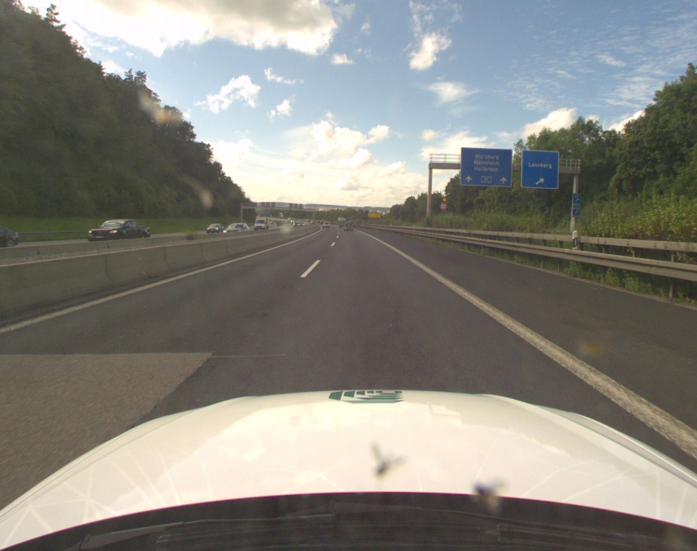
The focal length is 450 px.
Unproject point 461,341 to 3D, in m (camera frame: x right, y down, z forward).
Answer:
(1.45, 0.81, 5.79)

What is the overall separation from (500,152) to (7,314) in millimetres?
45911

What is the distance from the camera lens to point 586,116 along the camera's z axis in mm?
52625

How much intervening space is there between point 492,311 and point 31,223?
199 ft

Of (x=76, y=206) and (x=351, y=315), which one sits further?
(x=76, y=206)

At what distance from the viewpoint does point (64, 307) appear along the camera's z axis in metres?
8.68

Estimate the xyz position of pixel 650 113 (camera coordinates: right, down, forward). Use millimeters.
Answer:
(28180, -14873, 39226)

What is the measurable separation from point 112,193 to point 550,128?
7336cm

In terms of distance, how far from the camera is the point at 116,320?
7383 mm

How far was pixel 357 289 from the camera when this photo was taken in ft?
34.2

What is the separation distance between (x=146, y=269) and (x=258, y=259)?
20.8ft

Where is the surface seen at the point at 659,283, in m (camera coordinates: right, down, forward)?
(7.38, 0.17, 10.43)

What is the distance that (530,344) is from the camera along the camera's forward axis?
18.4ft

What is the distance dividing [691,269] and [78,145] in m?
90.8

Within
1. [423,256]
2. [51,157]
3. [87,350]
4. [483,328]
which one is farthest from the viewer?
[51,157]

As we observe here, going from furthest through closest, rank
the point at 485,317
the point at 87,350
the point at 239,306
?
the point at 239,306 > the point at 485,317 > the point at 87,350

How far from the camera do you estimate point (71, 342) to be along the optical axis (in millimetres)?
6146

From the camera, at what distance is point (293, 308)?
327 inches

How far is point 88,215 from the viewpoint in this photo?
7255cm

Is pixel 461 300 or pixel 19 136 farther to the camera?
pixel 19 136

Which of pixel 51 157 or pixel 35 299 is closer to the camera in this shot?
pixel 35 299

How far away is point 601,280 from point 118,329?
11293 millimetres

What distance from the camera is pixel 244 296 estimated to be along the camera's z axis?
9654mm
